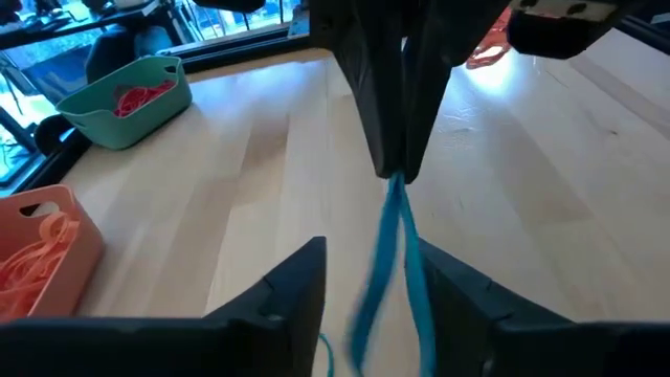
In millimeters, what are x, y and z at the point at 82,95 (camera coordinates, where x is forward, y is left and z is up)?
(442, 337, 126)

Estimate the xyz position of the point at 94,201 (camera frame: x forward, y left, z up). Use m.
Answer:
(0.353, 0.256, -0.010)

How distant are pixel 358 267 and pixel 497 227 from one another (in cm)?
10.1

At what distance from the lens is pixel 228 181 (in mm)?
335

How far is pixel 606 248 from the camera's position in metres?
0.21

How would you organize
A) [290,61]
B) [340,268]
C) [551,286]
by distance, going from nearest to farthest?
1. [551,286]
2. [340,268]
3. [290,61]

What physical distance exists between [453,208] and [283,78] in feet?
1.10

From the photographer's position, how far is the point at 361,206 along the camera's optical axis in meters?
0.28

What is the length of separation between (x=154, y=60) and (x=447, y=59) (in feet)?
1.70

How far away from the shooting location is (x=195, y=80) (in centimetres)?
54.8

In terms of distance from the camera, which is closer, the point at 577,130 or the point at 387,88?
the point at 387,88

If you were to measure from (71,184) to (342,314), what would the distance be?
0.37 meters

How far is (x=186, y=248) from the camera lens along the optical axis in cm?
28.0

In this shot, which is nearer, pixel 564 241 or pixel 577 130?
pixel 564 241

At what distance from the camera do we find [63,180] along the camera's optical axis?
398mm

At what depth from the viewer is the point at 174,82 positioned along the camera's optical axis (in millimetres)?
479

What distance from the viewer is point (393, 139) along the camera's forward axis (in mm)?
106

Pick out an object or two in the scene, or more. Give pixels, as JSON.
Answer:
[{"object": "thin blue rubber band", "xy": [389, 246]}]
